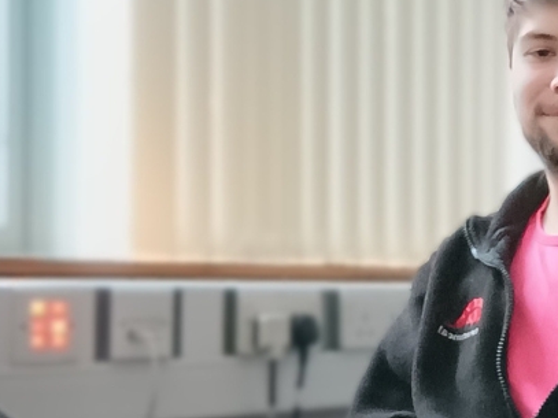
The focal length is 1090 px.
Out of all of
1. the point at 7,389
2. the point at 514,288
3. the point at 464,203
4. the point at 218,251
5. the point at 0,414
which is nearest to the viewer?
the point at 0,414

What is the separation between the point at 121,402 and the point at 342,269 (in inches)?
19.0

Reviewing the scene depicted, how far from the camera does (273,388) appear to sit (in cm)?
173

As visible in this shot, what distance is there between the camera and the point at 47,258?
1567 millimetres

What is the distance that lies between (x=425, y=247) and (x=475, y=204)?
155 millimetres

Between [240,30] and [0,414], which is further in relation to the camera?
[240,30]

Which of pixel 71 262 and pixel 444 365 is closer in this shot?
pixel 444 365

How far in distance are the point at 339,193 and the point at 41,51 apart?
1.82ft

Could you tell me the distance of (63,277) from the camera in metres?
1.57

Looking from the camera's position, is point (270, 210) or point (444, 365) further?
point (270, 210)

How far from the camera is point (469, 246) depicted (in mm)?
1059

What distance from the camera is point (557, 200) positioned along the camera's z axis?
0.99m

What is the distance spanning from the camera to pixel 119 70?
1.69 m

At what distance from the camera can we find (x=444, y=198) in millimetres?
2086

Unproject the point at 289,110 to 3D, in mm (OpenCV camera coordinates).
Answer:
(19, -167, 1858)

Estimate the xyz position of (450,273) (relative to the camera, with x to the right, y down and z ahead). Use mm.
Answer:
(167, 63, 1053)

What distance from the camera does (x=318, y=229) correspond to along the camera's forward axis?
1.88 metres

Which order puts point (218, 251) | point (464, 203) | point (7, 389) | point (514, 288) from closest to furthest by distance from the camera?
point (514, 288), point (7, 389), point (218, 251), point (464, 203)

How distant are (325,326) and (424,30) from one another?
634 mm

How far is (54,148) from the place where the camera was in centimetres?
171

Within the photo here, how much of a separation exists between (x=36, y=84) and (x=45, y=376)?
1.59 ft

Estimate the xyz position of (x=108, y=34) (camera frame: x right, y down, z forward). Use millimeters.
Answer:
(-258, -265, 1699)

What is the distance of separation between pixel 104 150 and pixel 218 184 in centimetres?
19
